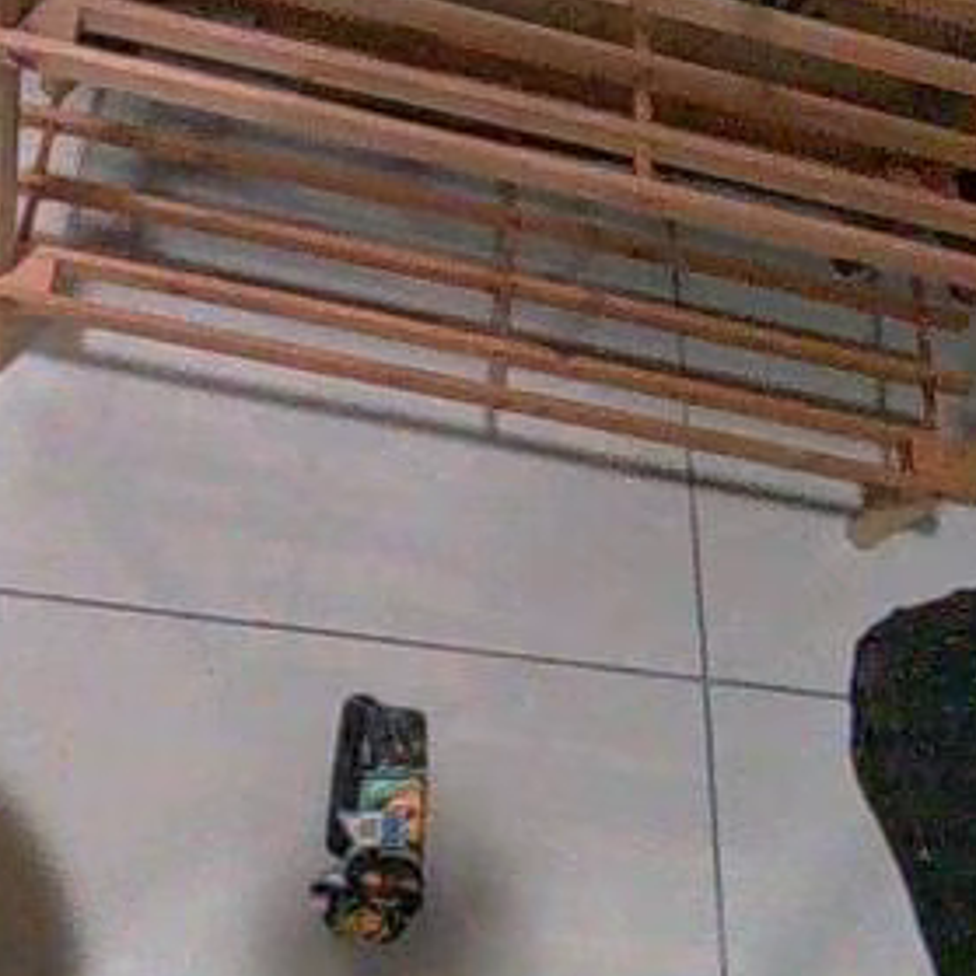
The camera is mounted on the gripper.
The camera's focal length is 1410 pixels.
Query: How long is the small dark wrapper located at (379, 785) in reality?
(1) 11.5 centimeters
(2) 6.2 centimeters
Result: (1)
